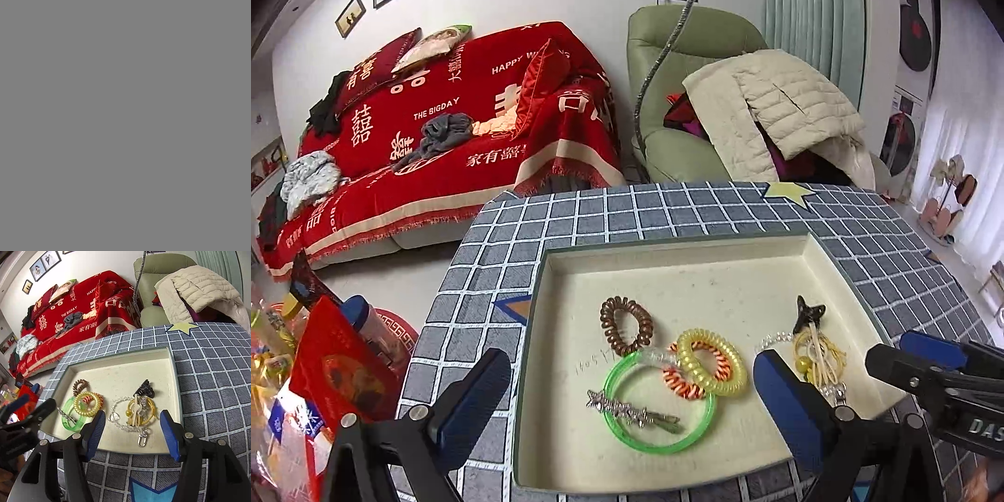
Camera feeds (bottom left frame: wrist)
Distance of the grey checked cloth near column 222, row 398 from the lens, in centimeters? 15.7 centimeters
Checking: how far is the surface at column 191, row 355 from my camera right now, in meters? 0.245 meters
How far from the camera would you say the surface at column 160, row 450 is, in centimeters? 14.3 centimeters
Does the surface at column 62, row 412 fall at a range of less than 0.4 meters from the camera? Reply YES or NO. YES
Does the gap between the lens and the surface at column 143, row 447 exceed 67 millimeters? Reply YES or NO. YES
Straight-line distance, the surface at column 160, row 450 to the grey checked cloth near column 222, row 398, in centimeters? 14.3 centimeters
